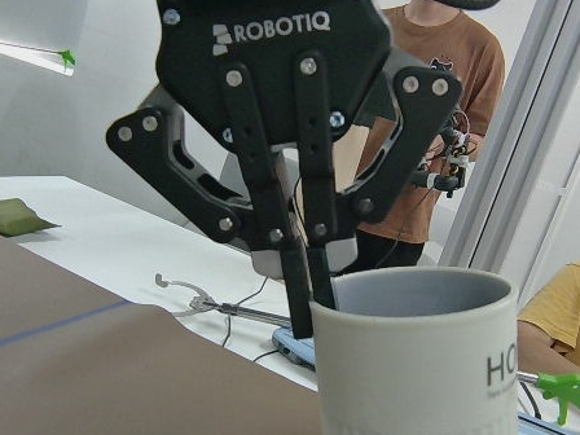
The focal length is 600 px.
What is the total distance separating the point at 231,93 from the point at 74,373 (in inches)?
19.58

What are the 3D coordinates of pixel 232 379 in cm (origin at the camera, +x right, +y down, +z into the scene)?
(-6.6, 18.6, 68.5)

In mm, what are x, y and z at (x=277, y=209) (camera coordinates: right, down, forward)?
(-4, -3, 218)

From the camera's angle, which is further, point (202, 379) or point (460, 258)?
point (202, 379)

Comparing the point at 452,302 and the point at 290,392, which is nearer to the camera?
the point at 452,302

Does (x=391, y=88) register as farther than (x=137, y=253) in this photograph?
No

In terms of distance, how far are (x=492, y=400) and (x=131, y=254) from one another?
1158 millimetres

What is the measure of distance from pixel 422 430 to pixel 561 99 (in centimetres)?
45.6

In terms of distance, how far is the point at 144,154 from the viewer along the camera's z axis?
217mm

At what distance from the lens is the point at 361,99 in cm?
21.0

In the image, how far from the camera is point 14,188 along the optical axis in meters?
1.49

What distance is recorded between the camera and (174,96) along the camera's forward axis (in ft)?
0.70

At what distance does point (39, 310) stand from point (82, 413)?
0.21 m

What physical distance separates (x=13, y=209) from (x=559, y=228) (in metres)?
1.97

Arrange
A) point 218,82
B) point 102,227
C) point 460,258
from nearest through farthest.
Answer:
point 218,82
point 460,258
point 102,227

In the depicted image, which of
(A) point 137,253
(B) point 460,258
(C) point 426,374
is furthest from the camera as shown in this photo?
(A) point 137,253

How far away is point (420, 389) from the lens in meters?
0.19

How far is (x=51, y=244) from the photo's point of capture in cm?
120.7

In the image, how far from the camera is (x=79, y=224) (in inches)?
53.91

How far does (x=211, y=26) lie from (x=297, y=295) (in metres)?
0.10

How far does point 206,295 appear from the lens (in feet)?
3.59

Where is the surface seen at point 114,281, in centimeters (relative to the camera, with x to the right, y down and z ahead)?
(-32.2, 11.8, 111.6)

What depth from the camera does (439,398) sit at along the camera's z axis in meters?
0.19
